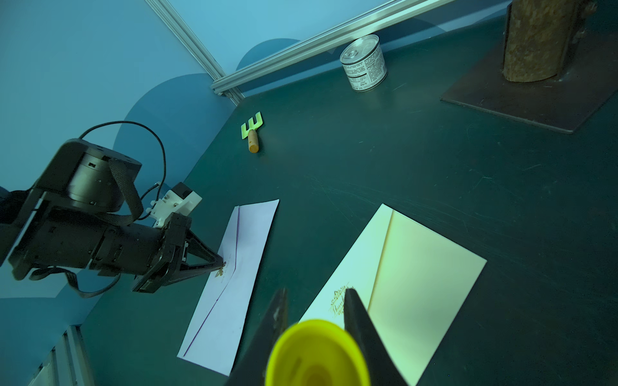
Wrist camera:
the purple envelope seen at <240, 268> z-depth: 337 mm.
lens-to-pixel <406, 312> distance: 202 mm.
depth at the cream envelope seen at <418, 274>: 214 mm.
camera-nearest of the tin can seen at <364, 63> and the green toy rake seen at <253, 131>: The tin can.
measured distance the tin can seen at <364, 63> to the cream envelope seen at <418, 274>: 350 mm.
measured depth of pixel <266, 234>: 352 mm.
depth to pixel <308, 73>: 611 mm.
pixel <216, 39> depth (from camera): 666 mm.
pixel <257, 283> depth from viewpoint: 306 mm.
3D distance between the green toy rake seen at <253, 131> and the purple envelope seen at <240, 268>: 340 mm.
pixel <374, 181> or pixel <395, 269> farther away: Pixel <374, 181>.
